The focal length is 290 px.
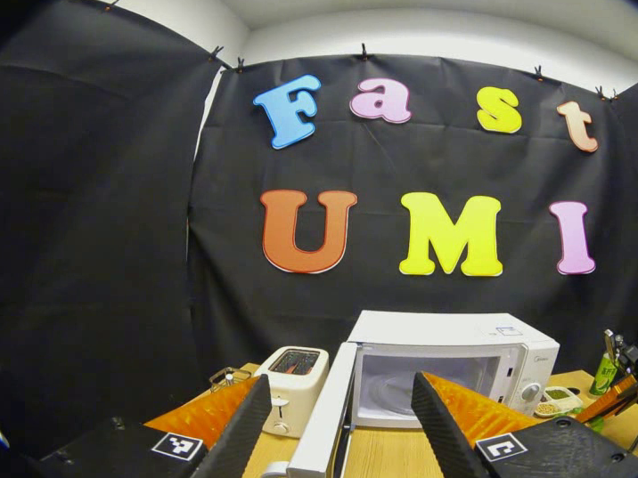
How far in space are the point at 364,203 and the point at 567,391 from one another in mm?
924

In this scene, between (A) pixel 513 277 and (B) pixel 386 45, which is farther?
(B) pixel 386 45

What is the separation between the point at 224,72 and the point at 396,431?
5.239ft

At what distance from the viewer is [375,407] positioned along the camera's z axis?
0.503 m

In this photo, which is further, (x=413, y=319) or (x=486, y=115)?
(x=486, y=115)

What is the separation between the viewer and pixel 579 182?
2.366 ft

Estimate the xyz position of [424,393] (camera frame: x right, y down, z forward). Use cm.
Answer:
(5.2, 8.9, 11.8)

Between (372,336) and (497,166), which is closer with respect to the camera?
(372,336)

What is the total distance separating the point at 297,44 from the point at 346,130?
2.214ft

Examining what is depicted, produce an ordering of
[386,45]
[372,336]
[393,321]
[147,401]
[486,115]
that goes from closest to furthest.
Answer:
1. [372,336]
2. [393,321]
3. [147,401]
4. [486,115]
5. [386,45]

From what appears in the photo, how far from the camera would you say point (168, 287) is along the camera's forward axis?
0.878m

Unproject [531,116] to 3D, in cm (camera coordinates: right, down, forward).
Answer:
(82.2, -58.8, 80.3)

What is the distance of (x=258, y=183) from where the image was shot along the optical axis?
38.67 inches

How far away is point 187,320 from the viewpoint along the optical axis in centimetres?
92.2

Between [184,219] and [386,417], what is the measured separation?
3.062ft

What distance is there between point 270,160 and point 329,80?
45.6cm

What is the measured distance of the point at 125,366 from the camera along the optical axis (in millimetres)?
681

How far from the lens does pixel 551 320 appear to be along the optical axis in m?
0.708

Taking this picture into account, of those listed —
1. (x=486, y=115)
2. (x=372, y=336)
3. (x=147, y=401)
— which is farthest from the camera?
(x=486, y=115)

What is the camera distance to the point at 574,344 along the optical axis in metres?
0.662

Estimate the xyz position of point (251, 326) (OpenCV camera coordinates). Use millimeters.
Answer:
(-239, 337, 925)

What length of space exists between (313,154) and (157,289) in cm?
75.2

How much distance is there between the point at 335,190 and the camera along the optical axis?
93.7cm
